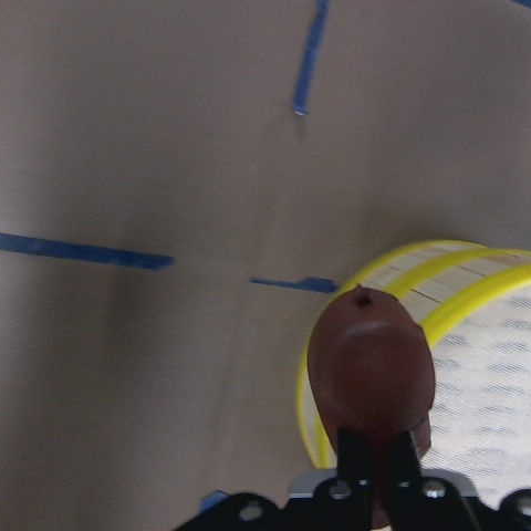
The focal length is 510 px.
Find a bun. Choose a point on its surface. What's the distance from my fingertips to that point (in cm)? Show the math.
Where the fingertips would meet: at (371, 451), depth ≈ 16.0 cm
Bun: at (372, 372), depth ≈ 12.4 cm
Ahead = object depth - fingertip depth = 12.4 - 16.0 = -3.6 cm
Right of the fingertips ≈ -0.3 cm
Down from the fingertips ≈ -3.2 cm
Straight-line distance = √(ahead² + right² + down²) = √((-3.6)² + (-0.3)² + (-3.2)²) = 4.8 cm
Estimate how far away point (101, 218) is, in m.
0.319
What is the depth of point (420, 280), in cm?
30.7
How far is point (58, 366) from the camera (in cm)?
32.4
